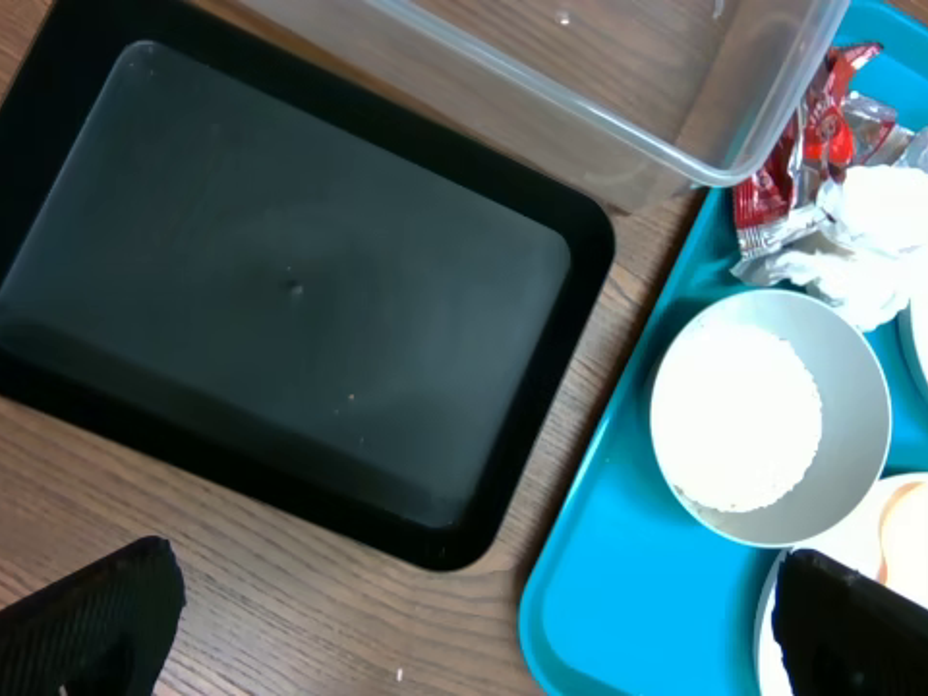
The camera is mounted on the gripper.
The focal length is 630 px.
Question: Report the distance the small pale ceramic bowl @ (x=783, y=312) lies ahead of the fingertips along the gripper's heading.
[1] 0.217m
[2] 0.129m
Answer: [1] 0.217m

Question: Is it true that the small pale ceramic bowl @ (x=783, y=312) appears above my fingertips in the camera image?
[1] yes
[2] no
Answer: [1] yes

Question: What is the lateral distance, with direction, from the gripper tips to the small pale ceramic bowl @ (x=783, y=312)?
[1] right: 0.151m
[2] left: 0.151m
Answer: [1] right: 0.151m

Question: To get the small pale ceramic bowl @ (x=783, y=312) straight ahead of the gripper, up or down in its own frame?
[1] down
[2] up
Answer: [1] down

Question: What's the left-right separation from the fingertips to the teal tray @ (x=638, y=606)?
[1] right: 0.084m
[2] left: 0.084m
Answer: [1] right: 0.084m

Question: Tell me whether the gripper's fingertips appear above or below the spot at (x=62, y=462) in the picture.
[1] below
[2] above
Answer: [1] below

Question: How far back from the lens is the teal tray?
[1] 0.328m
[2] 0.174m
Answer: [1] 0.328m

